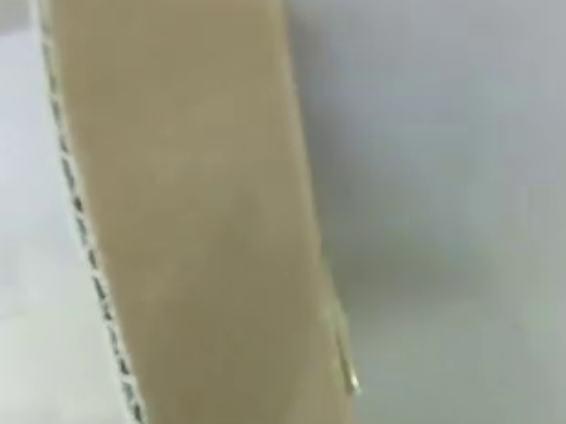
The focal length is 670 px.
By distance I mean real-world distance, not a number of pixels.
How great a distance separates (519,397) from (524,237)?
0.085m

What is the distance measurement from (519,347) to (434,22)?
163 mm

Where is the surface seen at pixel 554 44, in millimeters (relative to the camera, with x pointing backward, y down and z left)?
(-289, -82, -123)

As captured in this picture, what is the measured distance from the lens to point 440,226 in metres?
0.303

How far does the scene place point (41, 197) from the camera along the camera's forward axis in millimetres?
292

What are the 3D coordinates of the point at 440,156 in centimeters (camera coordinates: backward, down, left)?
(-29.7, -2.6, -7.0)

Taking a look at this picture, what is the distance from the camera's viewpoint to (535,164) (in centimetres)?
29.8

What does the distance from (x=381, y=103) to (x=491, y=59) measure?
5.5 centimetres

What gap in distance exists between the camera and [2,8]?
278mm

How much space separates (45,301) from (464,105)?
0.212 m

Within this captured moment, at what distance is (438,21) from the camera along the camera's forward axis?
28.7 cm

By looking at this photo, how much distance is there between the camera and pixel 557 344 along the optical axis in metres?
0.313

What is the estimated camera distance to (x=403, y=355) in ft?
1.024

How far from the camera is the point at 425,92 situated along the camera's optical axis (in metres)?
0.292

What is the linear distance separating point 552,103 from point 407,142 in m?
0.072

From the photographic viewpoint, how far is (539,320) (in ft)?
1.019

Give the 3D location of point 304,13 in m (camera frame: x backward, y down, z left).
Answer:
(-0.286, -0.087, -0.007)

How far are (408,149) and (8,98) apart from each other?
0.182 meters
